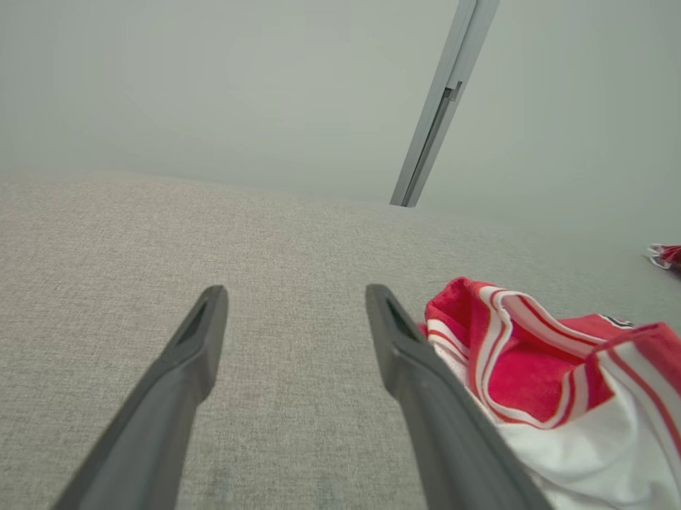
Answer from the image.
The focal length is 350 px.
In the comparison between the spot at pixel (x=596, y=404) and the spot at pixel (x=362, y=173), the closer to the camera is the spot at pixel (x=596, y=404).
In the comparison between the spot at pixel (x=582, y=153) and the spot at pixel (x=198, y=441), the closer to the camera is the spot at pixel (x=198, y=441).
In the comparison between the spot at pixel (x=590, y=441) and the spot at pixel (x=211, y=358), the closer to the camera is the spot at pixel (x=211, y=358).
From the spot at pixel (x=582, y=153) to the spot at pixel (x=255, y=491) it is 91.4 centimeters.
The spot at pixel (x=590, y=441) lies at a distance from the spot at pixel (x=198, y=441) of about 19.1 centimeters.
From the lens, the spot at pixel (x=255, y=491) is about 14.6 centimeters away.
